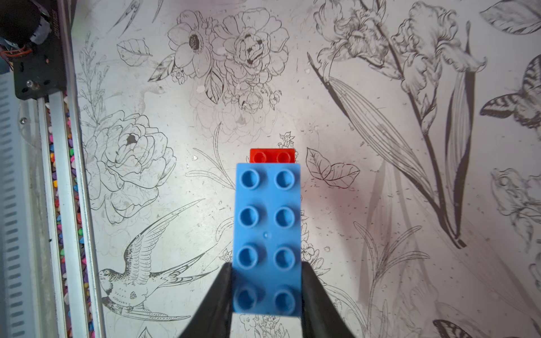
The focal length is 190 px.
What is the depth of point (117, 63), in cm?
27.5
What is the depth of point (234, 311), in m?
0.081
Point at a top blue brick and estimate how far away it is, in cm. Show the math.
Position in the image: (267, 194)
Edges: (233, 239), (300, 239)
Size in the image = 300 - 233 = 67 px
True size: about 3.1 cm
Distance = focal length * true size / size in the image = 190 * 3.1 / 67 = 8.8 cm
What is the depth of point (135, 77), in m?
0.270
